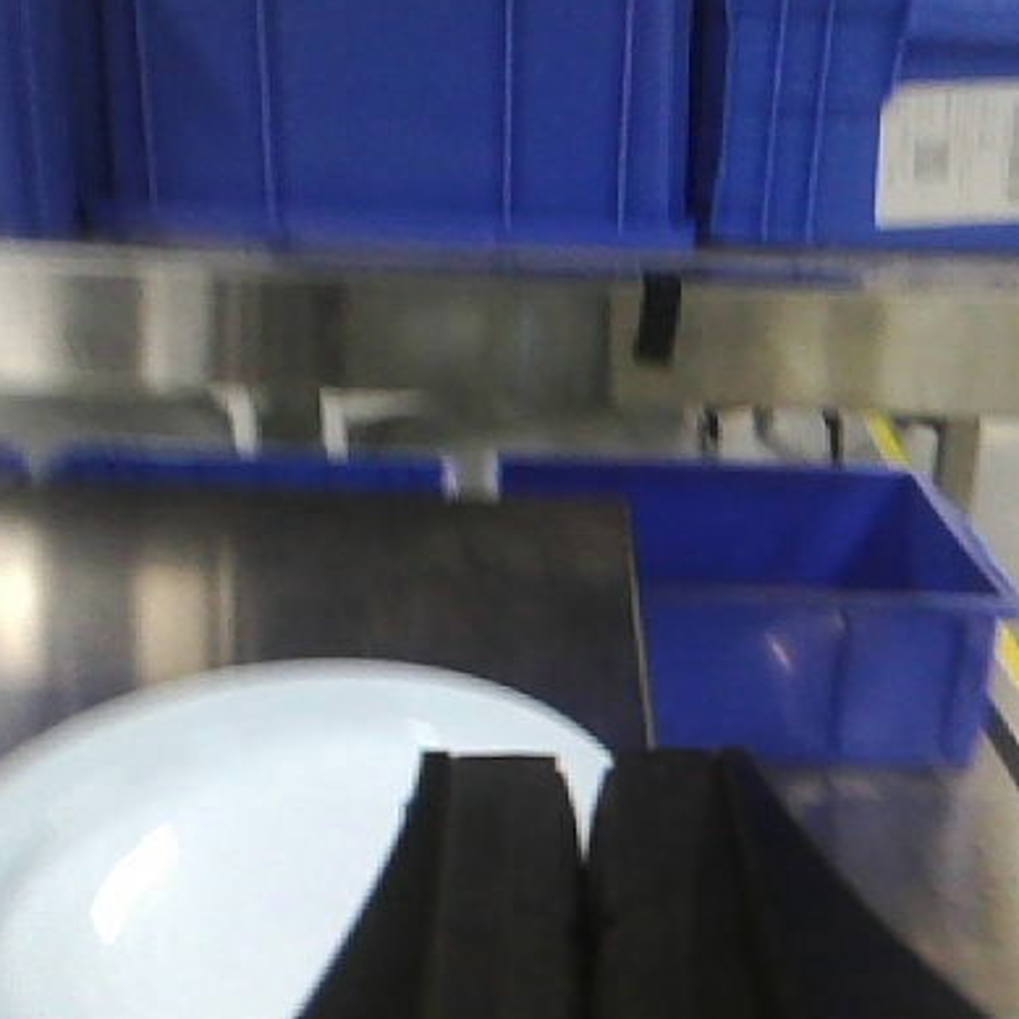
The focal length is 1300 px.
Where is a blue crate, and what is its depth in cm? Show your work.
Position in the image: (333, 74)
Edges: (110, 72), (684, 78)
Size in the image = √((684 - 110)² + (78 - 72)²) = 574 px
True size ≈ 30.2 cm
Distance = focal length · true size / size in the image = 1300 · 30.2 / 574 = 68.4 cm
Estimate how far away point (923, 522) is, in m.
1.321
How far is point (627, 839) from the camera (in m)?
0.103
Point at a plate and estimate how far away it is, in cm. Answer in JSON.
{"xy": [132, 902], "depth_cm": 34.1}
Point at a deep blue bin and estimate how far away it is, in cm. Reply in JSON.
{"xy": [962, 77], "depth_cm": 69.3}
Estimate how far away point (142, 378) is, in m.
0.612
